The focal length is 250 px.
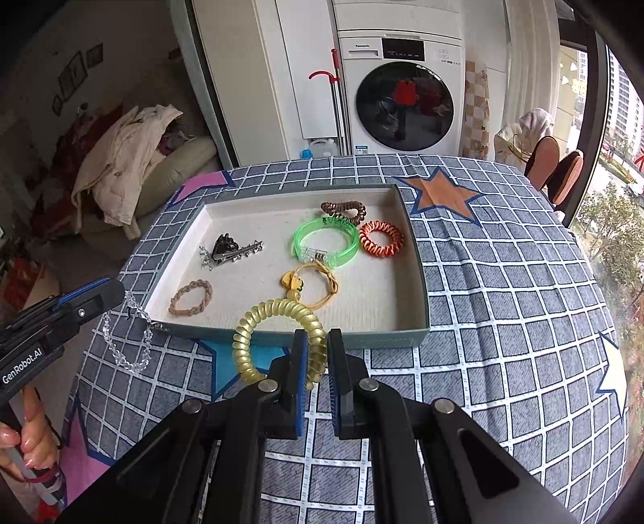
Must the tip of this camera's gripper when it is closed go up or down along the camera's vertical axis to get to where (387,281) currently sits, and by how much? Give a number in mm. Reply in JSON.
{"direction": "up", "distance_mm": 30}

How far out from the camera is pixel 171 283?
0.285m

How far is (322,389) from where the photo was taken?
19.3cm

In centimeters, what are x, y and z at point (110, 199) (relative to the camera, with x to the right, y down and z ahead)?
(-89.9, -33.2, 77.2)

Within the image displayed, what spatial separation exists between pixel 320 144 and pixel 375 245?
48.63 inches

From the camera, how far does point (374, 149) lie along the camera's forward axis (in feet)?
3.907

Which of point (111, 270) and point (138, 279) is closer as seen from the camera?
point (138, 279)

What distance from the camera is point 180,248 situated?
0.305 metres

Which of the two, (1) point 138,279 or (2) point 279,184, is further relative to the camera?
(2) point 279,184

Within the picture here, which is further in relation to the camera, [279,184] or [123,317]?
[279,184]

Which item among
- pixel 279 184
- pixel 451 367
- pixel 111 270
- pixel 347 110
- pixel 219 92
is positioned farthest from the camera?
pixel 111 270

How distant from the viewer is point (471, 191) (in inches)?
13.23

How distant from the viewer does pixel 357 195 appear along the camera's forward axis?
0.327m

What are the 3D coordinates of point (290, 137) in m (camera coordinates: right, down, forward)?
(-0.121, -0.665, 1.060)

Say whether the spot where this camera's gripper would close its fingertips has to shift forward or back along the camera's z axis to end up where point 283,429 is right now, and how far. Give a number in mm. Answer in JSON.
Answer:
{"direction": "back", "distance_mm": 67}

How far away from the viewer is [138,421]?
18.0 cm

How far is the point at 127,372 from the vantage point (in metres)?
0.222

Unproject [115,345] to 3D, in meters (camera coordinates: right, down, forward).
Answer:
(-0.279, 0.098, 0.251)

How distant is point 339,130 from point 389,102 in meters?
0.305

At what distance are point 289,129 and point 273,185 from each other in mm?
810

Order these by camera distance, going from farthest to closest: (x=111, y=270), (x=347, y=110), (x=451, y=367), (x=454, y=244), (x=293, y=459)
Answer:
1. (x=111, y=270)
2. (x=347, y=110)
3. (x=454, y=244)
4. (x=451, y=367)
5. (x=293, y=459)

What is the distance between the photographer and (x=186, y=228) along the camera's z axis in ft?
1.053

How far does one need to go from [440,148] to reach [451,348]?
129.5cm

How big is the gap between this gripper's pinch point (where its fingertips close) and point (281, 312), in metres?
0.027

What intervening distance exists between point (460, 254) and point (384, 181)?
182 mm

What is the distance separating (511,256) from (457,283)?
0.342 ft

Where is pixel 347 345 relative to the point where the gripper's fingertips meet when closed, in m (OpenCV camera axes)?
(0.027, 0.023, 0.074)
